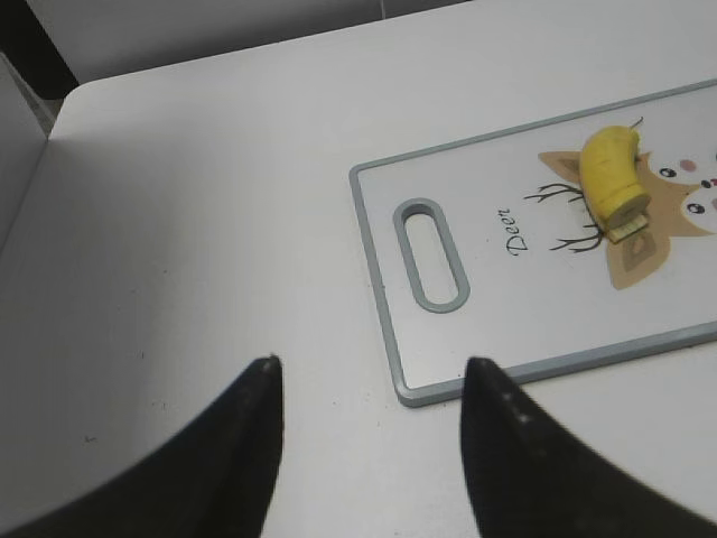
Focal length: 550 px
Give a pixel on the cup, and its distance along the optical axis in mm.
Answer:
I can't find the cup in this picture.
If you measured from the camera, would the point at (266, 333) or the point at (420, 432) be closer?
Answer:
The point at (420, 432), I think.
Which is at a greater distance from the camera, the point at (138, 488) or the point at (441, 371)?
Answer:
That's the point at (441, 371).
